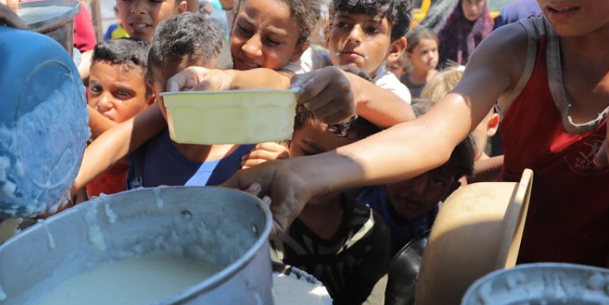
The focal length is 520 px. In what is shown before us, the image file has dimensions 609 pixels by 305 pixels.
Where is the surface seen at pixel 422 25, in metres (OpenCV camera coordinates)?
(1.22, -1.34, 5.60)

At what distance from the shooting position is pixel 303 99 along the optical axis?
1331mm

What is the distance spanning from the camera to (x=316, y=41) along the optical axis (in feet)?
10.1

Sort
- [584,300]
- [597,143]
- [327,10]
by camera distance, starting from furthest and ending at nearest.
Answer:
[327,10], [597,143], [584,300]

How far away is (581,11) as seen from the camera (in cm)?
148

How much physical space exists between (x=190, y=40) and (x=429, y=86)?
178 centimetres

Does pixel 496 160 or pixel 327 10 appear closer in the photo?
pixel 496 160

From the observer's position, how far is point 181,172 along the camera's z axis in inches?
84.2

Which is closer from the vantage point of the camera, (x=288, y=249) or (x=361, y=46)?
(x=288, y=249)

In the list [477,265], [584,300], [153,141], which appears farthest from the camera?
[153,141]

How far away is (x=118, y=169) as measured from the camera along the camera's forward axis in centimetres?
248

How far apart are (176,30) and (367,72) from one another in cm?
93

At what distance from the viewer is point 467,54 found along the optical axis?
602 centimetres

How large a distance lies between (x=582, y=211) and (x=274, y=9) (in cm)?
142

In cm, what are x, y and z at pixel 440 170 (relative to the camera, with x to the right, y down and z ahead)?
(55, 7, 222)

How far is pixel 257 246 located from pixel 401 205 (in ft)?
5.28

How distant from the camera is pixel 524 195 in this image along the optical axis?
1086 millimetres

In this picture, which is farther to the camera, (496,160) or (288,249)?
(496,160)

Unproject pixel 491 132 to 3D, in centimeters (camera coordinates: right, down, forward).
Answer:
(103, -12, 305)

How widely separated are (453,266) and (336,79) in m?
0.55

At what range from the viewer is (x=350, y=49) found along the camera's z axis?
2595 millimetres

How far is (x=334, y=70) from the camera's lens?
139 centimetres

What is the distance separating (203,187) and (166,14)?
2.73m
